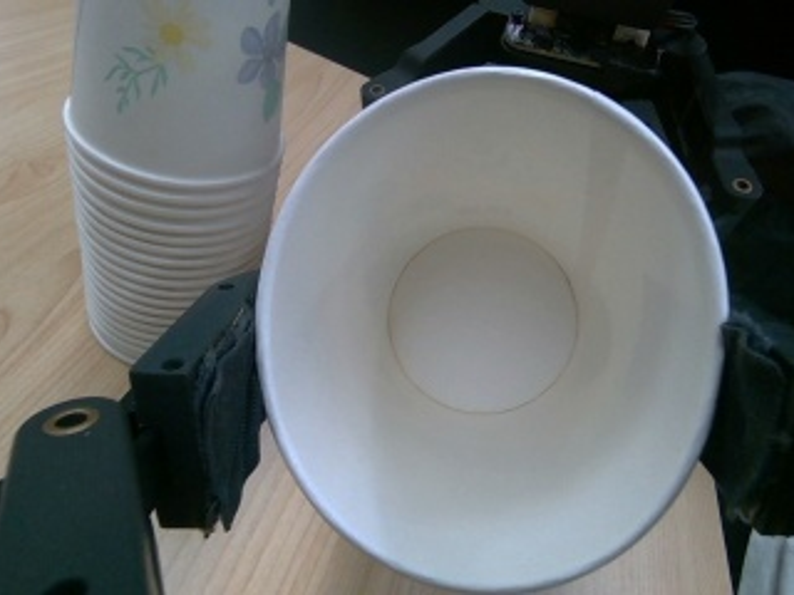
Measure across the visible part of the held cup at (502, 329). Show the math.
True size: about 7.1 cm
Edge pixels: (259, 329), (718, 329)
Size in pixels = 718 - 259 = 459 px
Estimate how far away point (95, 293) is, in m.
0.215
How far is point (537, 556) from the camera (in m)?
0.082
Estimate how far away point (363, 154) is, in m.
0.091
